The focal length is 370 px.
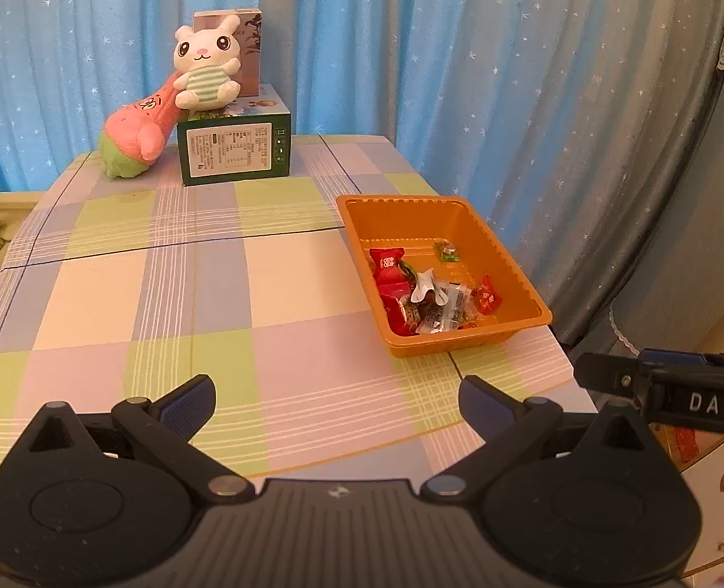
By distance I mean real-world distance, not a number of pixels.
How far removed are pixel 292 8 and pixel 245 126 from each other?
36.5 cm

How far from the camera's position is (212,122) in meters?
0.563

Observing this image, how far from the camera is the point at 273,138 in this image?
0.622m

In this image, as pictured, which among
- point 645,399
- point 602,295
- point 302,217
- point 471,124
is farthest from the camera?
point 602,295

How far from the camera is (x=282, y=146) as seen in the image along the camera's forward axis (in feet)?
2.104

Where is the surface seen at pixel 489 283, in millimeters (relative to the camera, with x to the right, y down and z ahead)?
(175, -14, 494)

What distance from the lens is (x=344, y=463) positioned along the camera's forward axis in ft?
1.066

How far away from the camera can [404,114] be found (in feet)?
3.056

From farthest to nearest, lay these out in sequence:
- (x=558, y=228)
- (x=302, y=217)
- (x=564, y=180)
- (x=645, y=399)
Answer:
1. (x=558, y=228)
2. (x=564, y=180)
3. (x=302, y=217)
4. (x=645, y=399)

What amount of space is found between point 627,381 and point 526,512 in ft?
0.487

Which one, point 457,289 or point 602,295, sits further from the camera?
point 602,295

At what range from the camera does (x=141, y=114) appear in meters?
0.583

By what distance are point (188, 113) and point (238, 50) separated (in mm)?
149

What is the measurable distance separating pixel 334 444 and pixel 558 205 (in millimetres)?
1127

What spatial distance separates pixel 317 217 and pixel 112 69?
0.778 meters

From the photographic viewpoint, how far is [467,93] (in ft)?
2.862

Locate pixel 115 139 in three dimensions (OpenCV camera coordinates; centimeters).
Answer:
(-46.8, -29.7, 55.9)

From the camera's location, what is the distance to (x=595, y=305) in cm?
131.8

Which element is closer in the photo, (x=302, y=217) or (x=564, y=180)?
(x=302, y=217)

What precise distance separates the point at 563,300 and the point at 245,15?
5.049 feet

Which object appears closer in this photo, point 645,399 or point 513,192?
point 645,399

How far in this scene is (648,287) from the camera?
98.5 centimetres

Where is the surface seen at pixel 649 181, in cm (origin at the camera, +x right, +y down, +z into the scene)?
(101.8, -38.3, 98.4)
